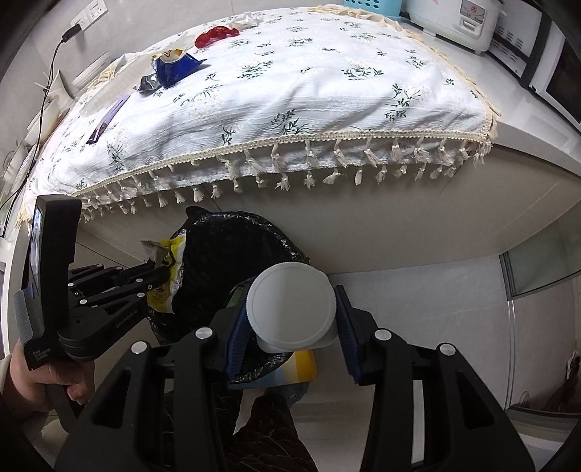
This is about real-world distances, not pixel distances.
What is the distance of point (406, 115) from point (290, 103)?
105mm

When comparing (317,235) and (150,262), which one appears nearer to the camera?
(150,262)

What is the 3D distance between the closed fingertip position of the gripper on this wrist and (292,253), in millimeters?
204

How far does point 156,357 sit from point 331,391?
3.158ft

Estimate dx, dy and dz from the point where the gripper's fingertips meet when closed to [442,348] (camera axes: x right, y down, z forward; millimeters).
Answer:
(52, 4, -68)

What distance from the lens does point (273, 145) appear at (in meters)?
0.21

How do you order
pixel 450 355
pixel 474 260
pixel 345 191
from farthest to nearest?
pixel 474 260, pixel 345 191, pixel 450 355

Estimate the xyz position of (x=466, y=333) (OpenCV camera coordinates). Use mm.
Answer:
(820, 466, 769)

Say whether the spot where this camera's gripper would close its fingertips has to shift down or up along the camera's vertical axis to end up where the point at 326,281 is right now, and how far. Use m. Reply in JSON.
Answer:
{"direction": "up", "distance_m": 0.018}

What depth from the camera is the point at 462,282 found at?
0.86m

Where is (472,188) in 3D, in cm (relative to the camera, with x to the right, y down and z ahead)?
(32.9, -9.1, 31.5)

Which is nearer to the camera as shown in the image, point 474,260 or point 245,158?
point 245,158

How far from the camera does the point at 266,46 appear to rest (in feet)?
0.72

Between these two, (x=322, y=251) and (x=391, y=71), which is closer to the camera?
(x=391, y=71)

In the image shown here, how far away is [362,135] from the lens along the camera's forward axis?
18.8 centimetres

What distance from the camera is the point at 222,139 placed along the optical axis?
0.641 ft

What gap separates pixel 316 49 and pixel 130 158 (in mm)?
254

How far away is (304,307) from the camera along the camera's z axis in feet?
0.28

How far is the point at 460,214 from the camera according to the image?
1.351 ft

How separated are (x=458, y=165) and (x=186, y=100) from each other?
324 mm

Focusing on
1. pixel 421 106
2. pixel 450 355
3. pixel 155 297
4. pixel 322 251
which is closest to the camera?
pixel 450 355

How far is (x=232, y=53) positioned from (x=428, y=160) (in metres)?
0.29

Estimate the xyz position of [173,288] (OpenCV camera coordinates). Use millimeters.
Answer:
(-134, 56, 214)

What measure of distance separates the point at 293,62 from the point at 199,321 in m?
0.48

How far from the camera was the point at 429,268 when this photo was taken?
2.955ft

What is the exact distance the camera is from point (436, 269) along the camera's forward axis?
89.6cm

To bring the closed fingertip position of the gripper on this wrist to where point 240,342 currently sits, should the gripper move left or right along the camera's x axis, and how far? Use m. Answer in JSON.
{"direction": "left", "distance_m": 0.023}
